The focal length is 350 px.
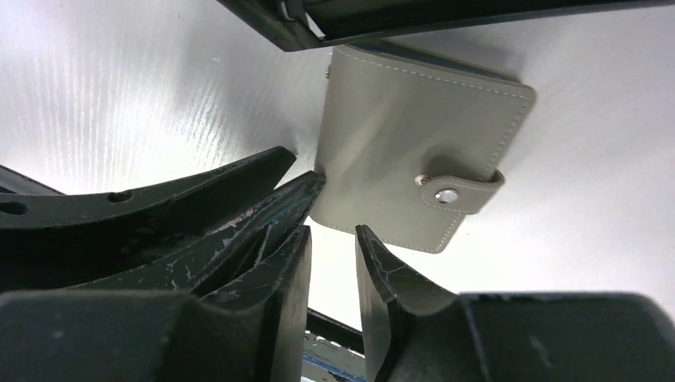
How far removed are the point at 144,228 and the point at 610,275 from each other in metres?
0.249

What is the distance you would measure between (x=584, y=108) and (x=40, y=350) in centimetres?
17.3

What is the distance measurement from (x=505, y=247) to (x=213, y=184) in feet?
0.544

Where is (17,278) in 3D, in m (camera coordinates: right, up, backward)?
(-0.102, -0.028, -0.110)

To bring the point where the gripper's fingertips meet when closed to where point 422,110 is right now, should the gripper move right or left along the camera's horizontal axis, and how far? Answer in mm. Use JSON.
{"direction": "right", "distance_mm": 35}

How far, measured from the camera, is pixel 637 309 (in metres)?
0.033

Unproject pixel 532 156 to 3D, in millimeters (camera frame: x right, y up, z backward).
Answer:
(90, 17, -157)

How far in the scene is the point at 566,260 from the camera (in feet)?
0.653

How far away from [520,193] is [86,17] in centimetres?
22.2

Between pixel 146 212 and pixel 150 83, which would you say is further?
pixel 150 83

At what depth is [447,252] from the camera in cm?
21.5

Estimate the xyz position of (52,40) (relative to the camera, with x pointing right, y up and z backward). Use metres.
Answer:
(-0.138, 0.074, -0.167)

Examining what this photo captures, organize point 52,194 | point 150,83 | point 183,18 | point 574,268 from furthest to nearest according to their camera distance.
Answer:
point 52,194, point 574,268, point 150,83, point 183,18

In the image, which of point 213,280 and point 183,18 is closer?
point 213,280

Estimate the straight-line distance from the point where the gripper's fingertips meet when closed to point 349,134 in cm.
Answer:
4.3

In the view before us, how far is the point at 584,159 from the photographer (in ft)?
0.501

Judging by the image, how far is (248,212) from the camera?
143 mm

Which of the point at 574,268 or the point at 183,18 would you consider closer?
the point at 183,18

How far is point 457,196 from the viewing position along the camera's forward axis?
0.503 feet

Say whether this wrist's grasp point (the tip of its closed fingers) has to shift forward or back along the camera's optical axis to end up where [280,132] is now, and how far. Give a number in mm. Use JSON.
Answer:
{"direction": "forward", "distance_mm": 28}

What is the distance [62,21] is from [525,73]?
0.673 feet

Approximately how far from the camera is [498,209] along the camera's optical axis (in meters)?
0.183

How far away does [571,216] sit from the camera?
176mm

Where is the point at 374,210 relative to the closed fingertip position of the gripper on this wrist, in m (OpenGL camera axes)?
(0.021, 0.007, -0.028)

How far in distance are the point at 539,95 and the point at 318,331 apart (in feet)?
0.912

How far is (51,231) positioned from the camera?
0.115 m

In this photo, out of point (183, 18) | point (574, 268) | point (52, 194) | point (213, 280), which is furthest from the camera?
point (52, 194)
